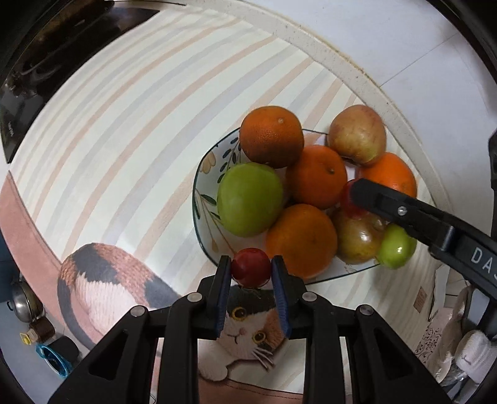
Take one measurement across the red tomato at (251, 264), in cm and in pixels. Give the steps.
Physical span ~ 2.6 cm
Edge pixels: (251, 247), (251, 288)
Span in the image = 288 - 247 = 41 px
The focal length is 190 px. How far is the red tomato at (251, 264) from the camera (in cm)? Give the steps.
Depth = focal length * physical span / span in the image = 190 * 2.6 / 41 = 12.0 cm
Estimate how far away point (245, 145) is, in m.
0.143
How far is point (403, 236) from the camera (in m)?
0.160
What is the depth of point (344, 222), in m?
0.161
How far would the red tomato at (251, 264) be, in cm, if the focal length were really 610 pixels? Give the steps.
Depth = focal length * physical span / span in the image = 610 * 2.6 / 41 = 38.7 cm
